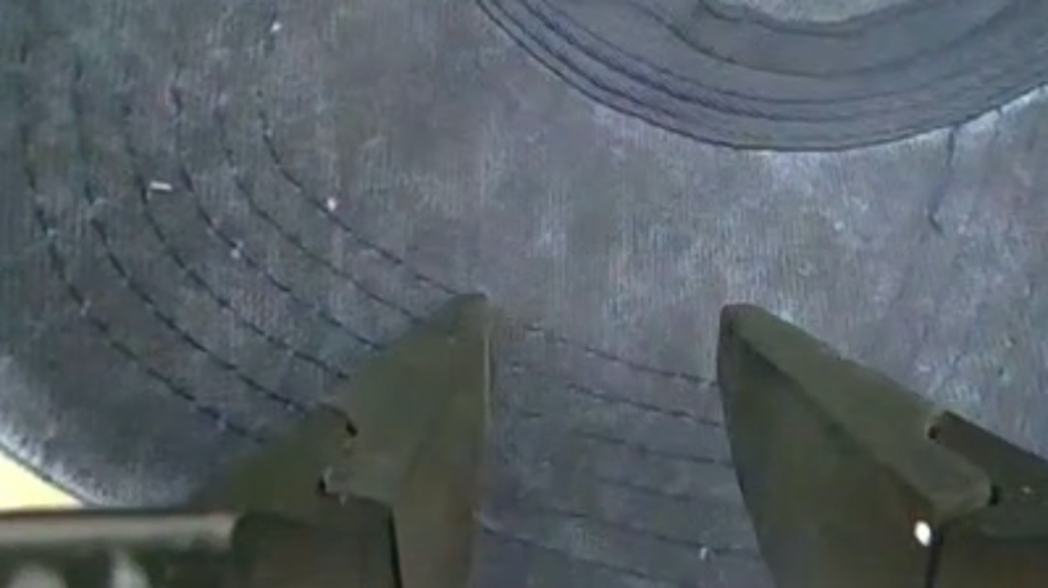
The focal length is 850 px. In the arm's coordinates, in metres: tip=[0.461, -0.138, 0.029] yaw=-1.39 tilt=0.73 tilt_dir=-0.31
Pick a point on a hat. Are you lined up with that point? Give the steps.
Hat: pixel (626, 19)
Going straight down, the gripper lands at: (568, 346)
Offset right in the image ~ 0.008 m
Offset up in the image ~ 0.049 m
Image right, in the arm's axes = (cos(yaw), sin(yaw)) = (cos(-1.39), sin(-1.39)) = (0.180, -0.984)
Image up, in the arm's axes = (-sin(yaw), cos(yaw)) = (0.984, 0.180)
Move = offset right * image right + offset up * image up = 0.008 * (0.180, -0.984) + 0.049 * (0.984, 0.180) = (0.050, 0.001) m
Target = tip + move = (0.461, -0.138) + (0.050, 0.001) = (0.511, -0.137) m
Length of the move = sqrt(0.050**2 + 0.001**2) = 0.050 m
Lined up (within 0.02 m)? 0.050 >= 0.02, so no
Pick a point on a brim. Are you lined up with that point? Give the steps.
Brim: pixel (200, 137)
Going straight down, the gripper lands at: (568, 346)
Offset right in the image ~ -0.051 m
Offset up in the image ~ 0.022 m
Image right, in the arm's axes = (cos(yaw), sin(yaw)) = (cos(-1.39), sin(-1.39)) = (0.180, -0.984)
Image up, in the arm's axes = (-sin(yaw), cos(yaw)) = (0.984, 0.180)
Move = offset right * image right + offset up * image up = -0.051 * (0.180, -0.984) + 0.022 * (0.984, 0.180) = (0.012, 0.054) m
Target = tip + move = (0.461, -0.138) + (0.012, 0.054) = (0.473, -0.084) m
Length of the move = sqrt(0.012**2 + 0.054**2) = 0.055 m
Lined up (within 0.02 m)? 0.055 >= 0.02, so no
